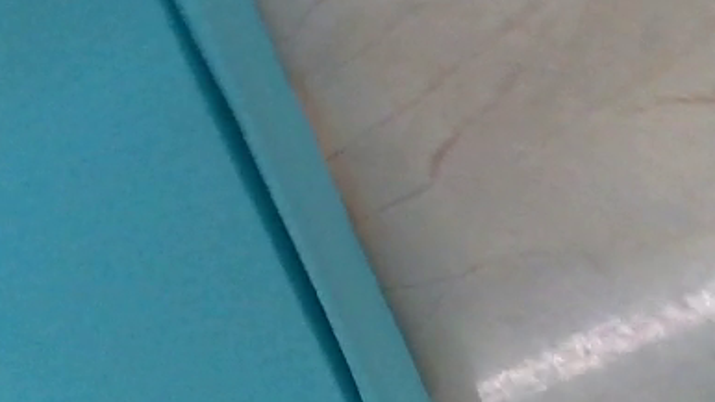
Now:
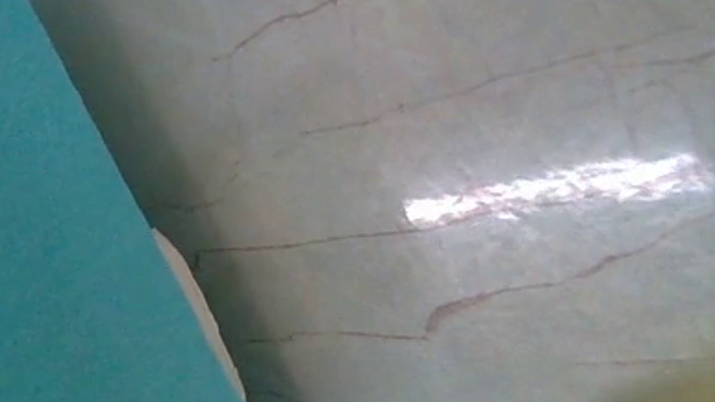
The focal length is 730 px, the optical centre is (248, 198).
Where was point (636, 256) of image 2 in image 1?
[523, 67]
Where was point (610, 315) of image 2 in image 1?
[524, 112]
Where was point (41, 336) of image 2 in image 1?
[212, 180]
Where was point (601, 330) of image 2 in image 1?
[523, 125]
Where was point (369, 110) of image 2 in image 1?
[371, 34]
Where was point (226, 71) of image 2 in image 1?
[289, 41]
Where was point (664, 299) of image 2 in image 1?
[545, 87]
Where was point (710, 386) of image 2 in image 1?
[587, 135]
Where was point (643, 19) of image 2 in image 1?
out of view
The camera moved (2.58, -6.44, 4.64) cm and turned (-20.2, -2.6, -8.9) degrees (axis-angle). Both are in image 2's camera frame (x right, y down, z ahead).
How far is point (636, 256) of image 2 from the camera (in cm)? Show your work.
Match in image 1: (523, 67)
Lens distortion: small
Corrected for the turn = (523, 67) rotated by (20.2, 2.6, 8.9) degrees = (642, -177)
Shift in y = -177 - 256 = -433 px
Pixels from centre = -177 - 198 = -375 px
Depth = (focal length * move down - pixels from centre * move ahead) / shift = (730 * (-6.44) - (-375) * 4.64) / (-433) = (-4701.2 - (-1740)) / (-433) = -2961.2 / (-433) = 6.8 cm
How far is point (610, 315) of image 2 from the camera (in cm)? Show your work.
Match in image 1: (524, 112)
Lens distortion: small
Corrected for the turn = (524, 112) rotated by (20.2, 2.6, 8.9) degrees = (626, -121)
Shift in y = -121 - 315 = -436 px
Pixels from centre = -121 - 198 = -319 px
Depth = (focal length * move down - pixels from centre * move ahead) / shift = (730 * (-6.44) - (-319) * 4.64) / (-436) = (-4701.2 - (-1480.16)) / (-436) = -3221.04 / (-436) = 7.4 cm
